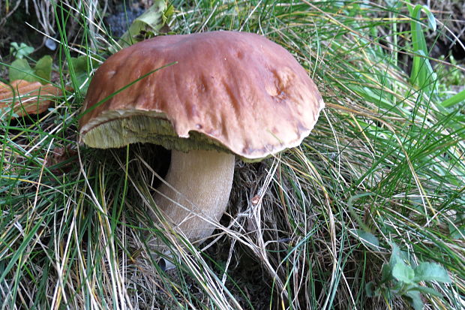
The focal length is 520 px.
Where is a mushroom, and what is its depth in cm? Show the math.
Location: (202, 112)
Edges: (80, 126), (321, 99)
Size in the image = √((321 - 80)² + (126 - 99)²) = 243 px
Actual size ≈ 15.0 cm
Depth = focal length × actual size / size in the image = 520 × 15.0 / 243 = 32.1 cm
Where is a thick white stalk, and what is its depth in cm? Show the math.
Location: (196, 191)
Edges: (182, 231), (211, 151)
Size in the image = √((211 - 182)² + (231 - 151)²) = 85 px
Actual size ≈ 6.4 cm
Depth = focal length × actual size / size in the image = 520 × 6.4 / 85 = 39.2 cm
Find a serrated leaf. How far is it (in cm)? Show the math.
Location: (431, 273)
Edges: (414, 270), (450, 278)
Size in the image = √((450 - 414)² + (278 - 270)²) = 37 px
Actual size ≈ 2.3 cm
Depth = focal length × actual size / size in the image = 520 × 2.3 / 37 = 32.3 cm
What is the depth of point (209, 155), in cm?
36.3
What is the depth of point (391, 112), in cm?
48.0
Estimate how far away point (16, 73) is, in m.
0.459
